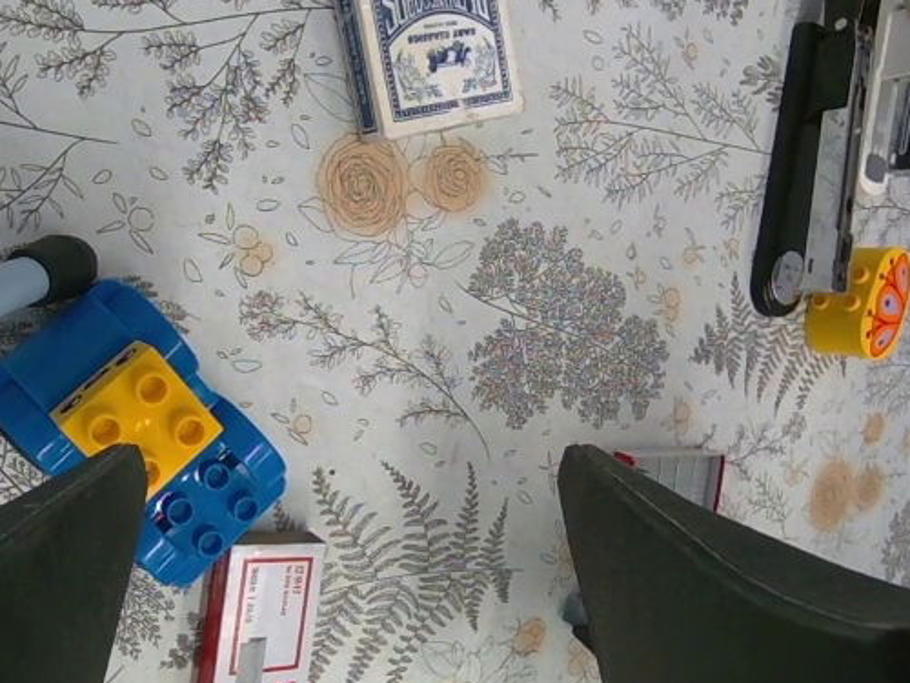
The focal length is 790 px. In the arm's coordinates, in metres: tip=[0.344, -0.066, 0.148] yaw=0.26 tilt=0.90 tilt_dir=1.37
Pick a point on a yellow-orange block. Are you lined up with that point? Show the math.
Yellow-orange block: at (130, 407)
Going straight down, the gripper lands at: (184, 381)
Gap right in the image ≈ -0.024 m
Gap up in the image ≈ -0.002 m
Image right, in the arm's axes = (cos(yaw), sin(yaw)) = (cos(0.26), sin(0.26)) = (0.966, 0.257)
Image up, in the arm's axes = (-sin(yaw), cos(yaw)) = (-0.257, 0.966)
Move = gap right × image right + gap up × image up = -0.024 × (0.966, 0.257) + (-0.002) × (-0.257, 0.966) = (-0.023, -0.008) m
Target = tip + move = (0.344, -0.066) + (-0.023, -0.008) = (0.321, -0.074) m
Length of the move = √((-0.023)² + (-0.008)²) = 0.024 m
Lined up (within 0.02 m)? 0.024 ≥ 0.02, so no
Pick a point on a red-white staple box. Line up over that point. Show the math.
Red-white staple box: at (264, 580)
Going straight down, the gripper lands at: (184, 381)
Gap right in the image ≈ 0.031 m
Gap up in the image ≈ -0.074 m
Image right, in the arm's axes = (cos(yaw), sin(yaw)) = (cos(0.26), sin(0.26)) = (0.966, 0.257)
Image up, in the arm's axes = (-sin(yaw), cos(yaw)) = (-0.257, 0.966)
Move = gap right × image right + gap up × image up = 0.031 × (0.966, 0.257) + (-0.074) × (-0.257, 0.966) = (0.049, -0.064) m
Target = tip + move = (0.344, -0.066) + (0.049, -0.064) = (0.393, -0.130) m
Length of the move = √(0.049² + (-0.064)²) = 0.081 m
Lined up before moving (within 0.02 m)? 0.081 ≥ 0.02, so no
